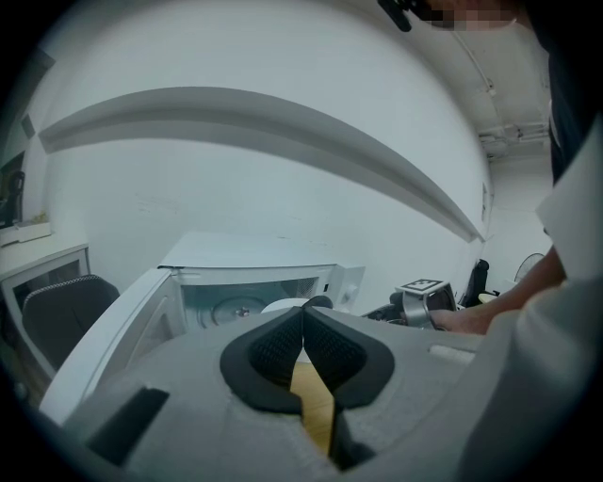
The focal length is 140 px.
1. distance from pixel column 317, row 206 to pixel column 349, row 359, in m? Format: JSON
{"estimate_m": 0.609}
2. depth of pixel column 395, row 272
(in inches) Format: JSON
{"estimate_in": 34.3}
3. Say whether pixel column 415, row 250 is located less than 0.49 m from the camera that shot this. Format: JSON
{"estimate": false}
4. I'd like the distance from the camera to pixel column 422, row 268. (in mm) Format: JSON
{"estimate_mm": 988}
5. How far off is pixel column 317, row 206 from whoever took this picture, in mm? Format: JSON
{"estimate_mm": 630}
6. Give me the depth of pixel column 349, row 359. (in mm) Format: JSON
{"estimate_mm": 60}
